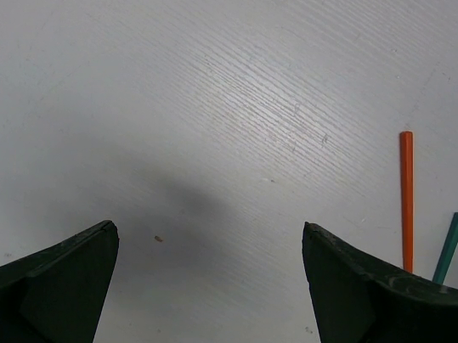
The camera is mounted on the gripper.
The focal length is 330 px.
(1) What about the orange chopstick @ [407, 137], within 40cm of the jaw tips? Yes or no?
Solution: yes
